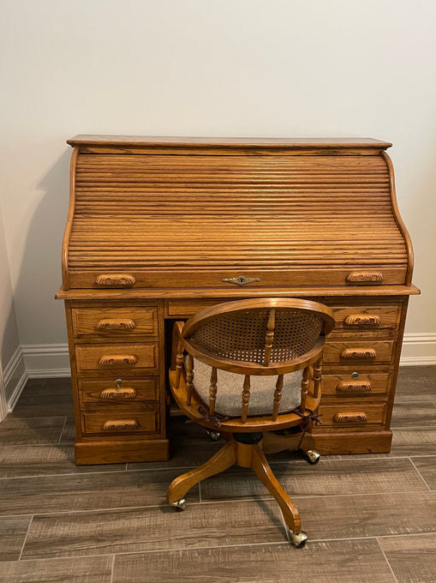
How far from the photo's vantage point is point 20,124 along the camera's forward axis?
2.74 metres

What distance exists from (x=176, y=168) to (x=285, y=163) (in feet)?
1.64

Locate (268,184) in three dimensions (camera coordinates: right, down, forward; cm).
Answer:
(23, -48, 241)

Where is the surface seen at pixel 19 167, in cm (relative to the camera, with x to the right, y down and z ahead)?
(-103, -64, 281)

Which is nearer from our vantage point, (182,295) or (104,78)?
(182,295)

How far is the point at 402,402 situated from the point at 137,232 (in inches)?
70.9

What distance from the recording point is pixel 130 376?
2372mm

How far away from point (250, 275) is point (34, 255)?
137 centimetres

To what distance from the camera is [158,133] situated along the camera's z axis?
2818 mm

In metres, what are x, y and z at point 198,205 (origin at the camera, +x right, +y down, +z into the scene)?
(-0.09, -0.37, 2.35)

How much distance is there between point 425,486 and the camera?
236 centimetres

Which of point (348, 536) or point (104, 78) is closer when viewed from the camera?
point (348, 536)

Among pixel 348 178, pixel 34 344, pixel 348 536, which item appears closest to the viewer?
pixel 348 536

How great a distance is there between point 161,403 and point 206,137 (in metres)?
1.38

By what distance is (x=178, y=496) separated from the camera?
2.17m

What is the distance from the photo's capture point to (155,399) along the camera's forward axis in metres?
2.42

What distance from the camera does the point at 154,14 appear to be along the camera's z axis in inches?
104

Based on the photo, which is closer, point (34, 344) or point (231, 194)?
point (231, 194)

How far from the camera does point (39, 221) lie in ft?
9.55

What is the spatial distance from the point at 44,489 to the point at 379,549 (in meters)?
1.38

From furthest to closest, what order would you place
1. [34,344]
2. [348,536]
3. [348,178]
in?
[34,344] > [348,178] > [348,536]

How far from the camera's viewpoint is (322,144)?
2.45 meters

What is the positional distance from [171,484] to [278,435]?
59 centimetres
